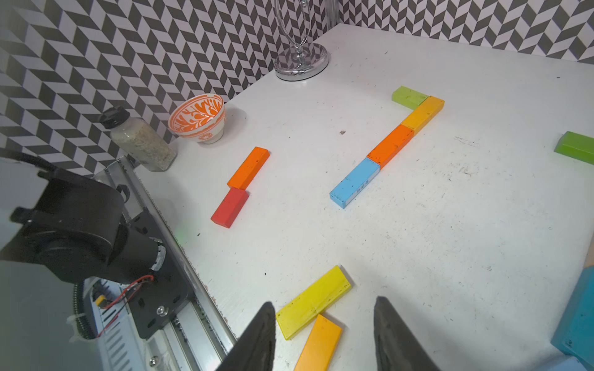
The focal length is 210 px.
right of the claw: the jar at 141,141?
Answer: no
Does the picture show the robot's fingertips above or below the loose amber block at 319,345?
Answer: In the picture, the robot's fingertips are above the loose amber block at 319,345.
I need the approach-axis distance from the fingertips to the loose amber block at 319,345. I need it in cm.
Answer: The loose amber block at 319,345: 6.3 cm.
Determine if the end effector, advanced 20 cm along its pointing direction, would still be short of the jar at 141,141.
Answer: yes
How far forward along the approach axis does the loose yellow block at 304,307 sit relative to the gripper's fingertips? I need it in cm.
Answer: 9.3 cm from the fingertips.
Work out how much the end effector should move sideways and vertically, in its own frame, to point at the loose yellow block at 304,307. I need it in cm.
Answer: It's 1.0 cm left and 12.4 cm down in the gripper's frame.
